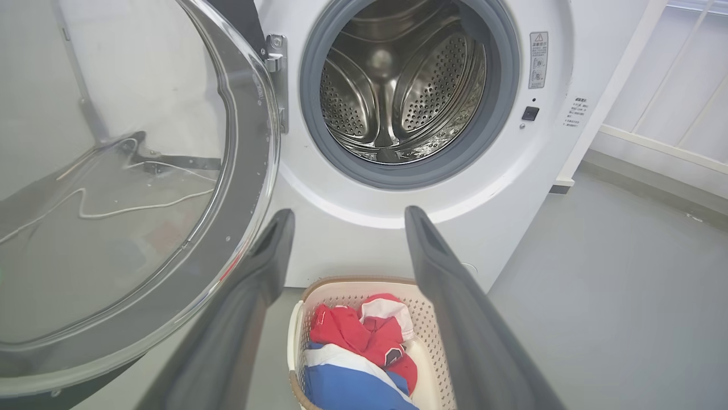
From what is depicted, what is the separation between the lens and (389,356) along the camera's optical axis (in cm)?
49.1

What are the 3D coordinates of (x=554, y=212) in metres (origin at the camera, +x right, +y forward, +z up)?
(0.791, 1.125, -0.062)

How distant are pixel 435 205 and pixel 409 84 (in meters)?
0.422

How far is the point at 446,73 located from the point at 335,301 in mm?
675

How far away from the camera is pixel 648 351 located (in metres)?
0.636

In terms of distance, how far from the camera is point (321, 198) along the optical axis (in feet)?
1.735

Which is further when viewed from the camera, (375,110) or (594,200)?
(594,200)

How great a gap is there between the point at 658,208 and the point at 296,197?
5.522ft

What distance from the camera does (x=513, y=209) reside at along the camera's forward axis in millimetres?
543

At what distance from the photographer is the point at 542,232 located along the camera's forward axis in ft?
3.283

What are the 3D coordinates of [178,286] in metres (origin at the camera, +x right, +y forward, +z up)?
(-0.195, 0.293, -0.096)

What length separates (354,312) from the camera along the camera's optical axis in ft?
1.736

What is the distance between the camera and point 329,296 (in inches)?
21.35

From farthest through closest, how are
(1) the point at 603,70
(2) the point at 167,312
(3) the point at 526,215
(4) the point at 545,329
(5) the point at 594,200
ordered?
(5) the point at 594,200, (4) the point at 545,329, (3) the point at 526,215, (1) the point at 603,70, (2) the point at 167,312

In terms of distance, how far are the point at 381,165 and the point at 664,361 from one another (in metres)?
0.835

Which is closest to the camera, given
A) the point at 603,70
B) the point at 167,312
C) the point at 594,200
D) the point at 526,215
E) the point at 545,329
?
the point at 167,312

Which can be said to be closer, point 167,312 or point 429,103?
point 167,312

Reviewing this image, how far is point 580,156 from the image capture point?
1.164 m

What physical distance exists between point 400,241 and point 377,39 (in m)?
0.519

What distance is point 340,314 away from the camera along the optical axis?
51.4 cm

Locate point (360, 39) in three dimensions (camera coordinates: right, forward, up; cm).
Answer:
(-0.3, 70.2, 40.1)

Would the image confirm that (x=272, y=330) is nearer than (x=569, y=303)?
Yes

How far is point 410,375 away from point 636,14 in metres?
0.672
